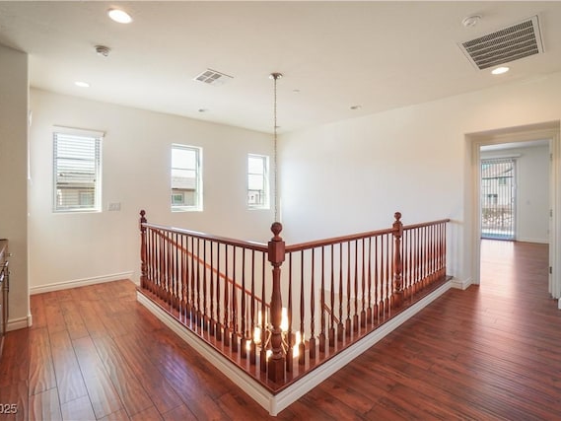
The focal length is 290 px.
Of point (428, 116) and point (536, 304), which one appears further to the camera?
point (428, 116)

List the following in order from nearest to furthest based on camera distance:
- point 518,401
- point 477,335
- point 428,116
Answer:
1. point 518,401
2. point 477,335
3. point 428,116

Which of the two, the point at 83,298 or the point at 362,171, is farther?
the point at 362,171

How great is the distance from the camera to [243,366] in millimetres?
2034

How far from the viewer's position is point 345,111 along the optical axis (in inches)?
194

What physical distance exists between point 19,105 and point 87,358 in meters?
2.47

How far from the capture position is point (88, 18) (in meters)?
2.31

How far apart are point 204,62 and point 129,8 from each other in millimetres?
952

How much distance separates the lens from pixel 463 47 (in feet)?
9.23

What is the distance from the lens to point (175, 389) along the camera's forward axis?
6.52ft

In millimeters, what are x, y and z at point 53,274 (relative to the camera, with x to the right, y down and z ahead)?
(-3163, 891, 3967)

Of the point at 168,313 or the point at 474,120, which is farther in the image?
the point at 474,120

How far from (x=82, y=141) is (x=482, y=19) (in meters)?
5.00

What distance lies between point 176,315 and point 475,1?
3.69 meters

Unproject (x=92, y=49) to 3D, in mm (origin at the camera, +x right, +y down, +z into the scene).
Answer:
(-1852, -1578, 2799)

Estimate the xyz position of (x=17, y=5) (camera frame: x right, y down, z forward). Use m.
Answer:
(-2.01, -1.56, 2.16)

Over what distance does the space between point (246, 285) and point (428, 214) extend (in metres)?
3.53

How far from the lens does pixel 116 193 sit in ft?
14.7

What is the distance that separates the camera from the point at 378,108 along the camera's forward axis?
15.6ft

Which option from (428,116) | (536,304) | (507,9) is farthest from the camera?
(428,116)

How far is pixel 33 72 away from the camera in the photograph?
10.9ft

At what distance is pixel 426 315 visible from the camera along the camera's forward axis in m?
3.28

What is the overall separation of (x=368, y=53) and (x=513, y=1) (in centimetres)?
113
